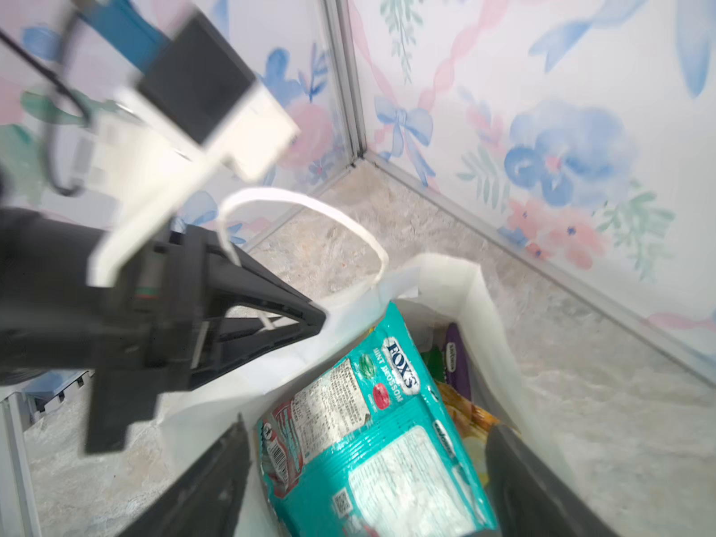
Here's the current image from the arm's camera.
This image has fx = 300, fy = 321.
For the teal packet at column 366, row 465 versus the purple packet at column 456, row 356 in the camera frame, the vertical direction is down.
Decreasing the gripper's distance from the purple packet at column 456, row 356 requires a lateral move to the right.
